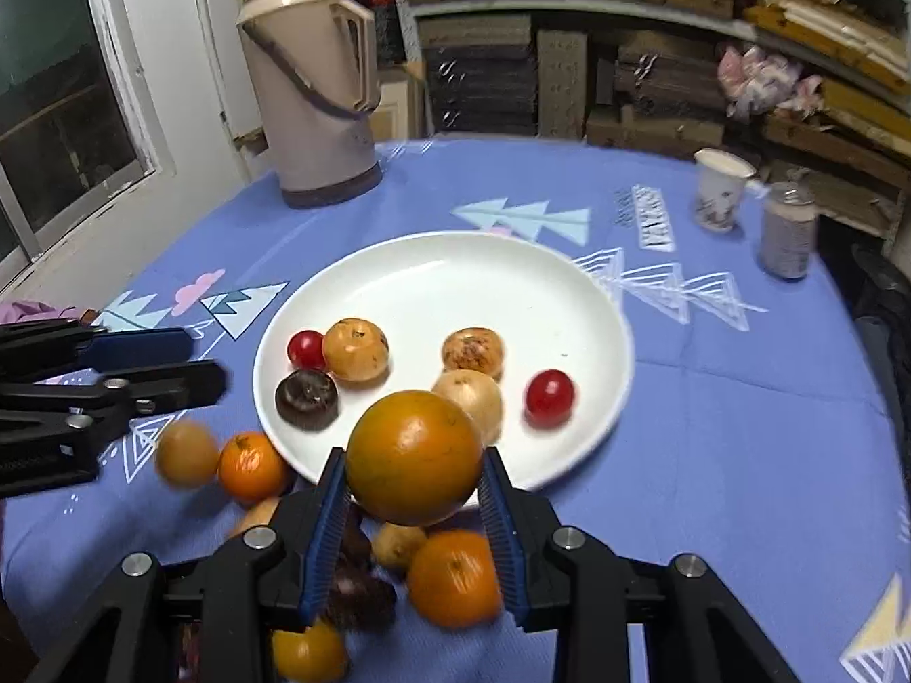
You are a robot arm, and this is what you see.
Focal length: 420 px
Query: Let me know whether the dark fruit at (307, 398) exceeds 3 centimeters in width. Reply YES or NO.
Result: YES.
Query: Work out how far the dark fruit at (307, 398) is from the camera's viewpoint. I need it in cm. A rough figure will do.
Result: Estimated at 26 centimeters.
